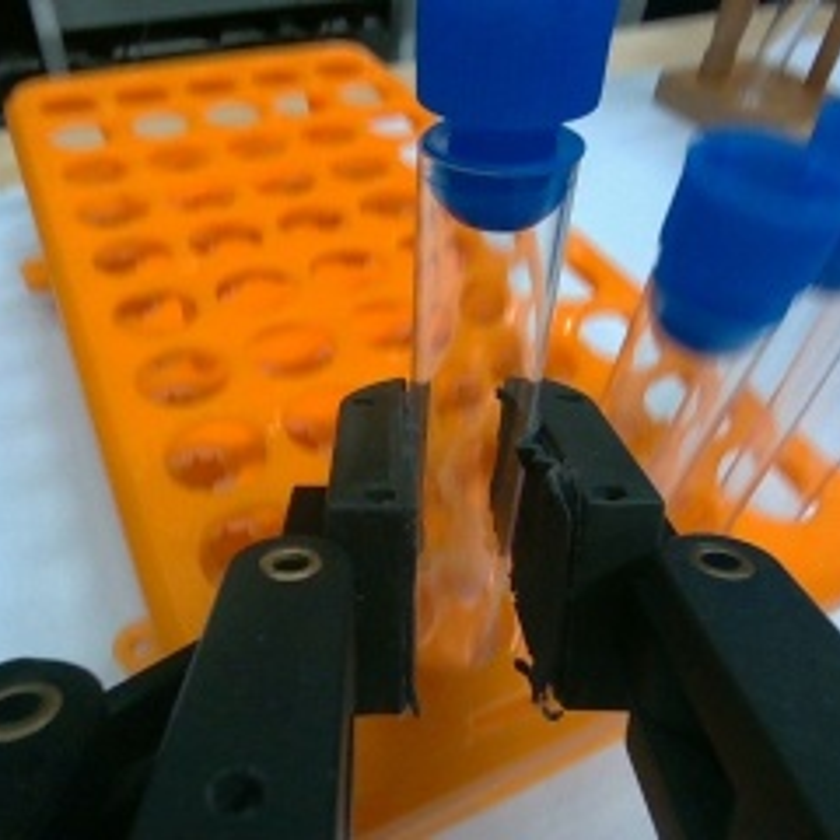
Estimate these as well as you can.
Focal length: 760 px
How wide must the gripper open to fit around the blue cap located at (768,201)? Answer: approx. 1.5 cm
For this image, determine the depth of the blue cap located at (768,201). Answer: approx. 6.9 cm
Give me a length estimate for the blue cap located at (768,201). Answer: approx. 2.2 cm
